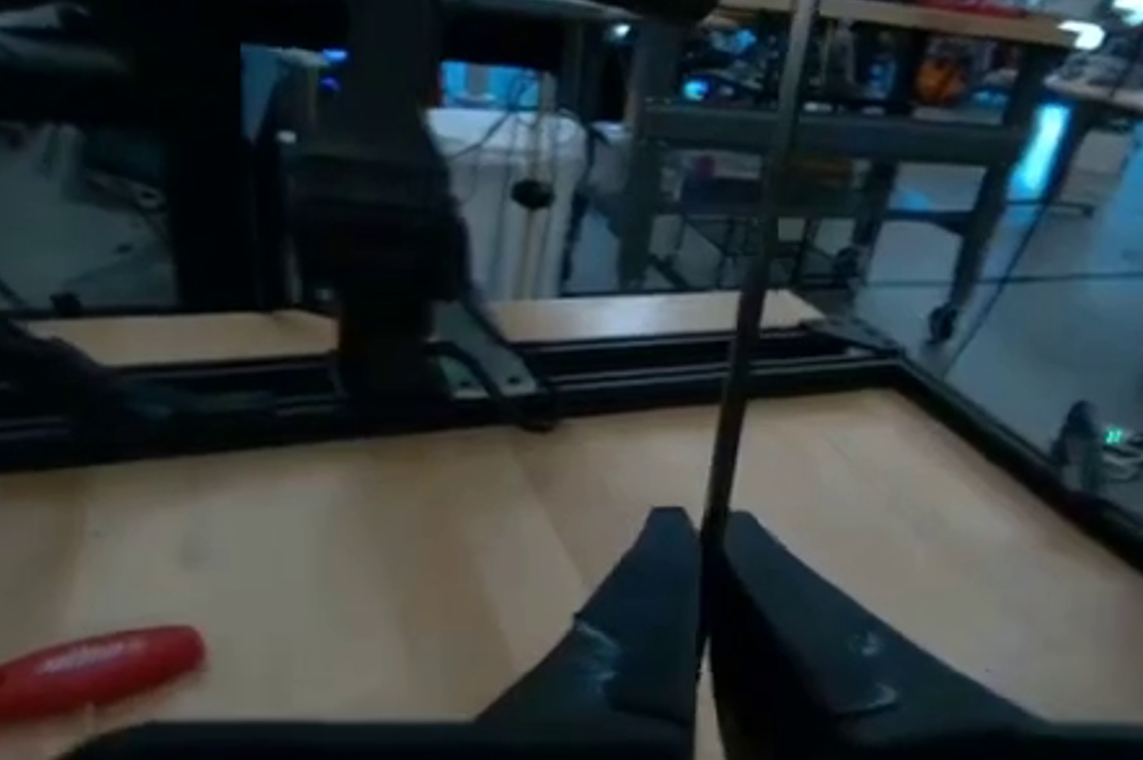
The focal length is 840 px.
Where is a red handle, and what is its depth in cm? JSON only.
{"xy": [76, 675], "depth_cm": 30.5}
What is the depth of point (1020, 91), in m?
2.367
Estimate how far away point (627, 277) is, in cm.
227.1
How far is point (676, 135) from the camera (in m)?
2.134
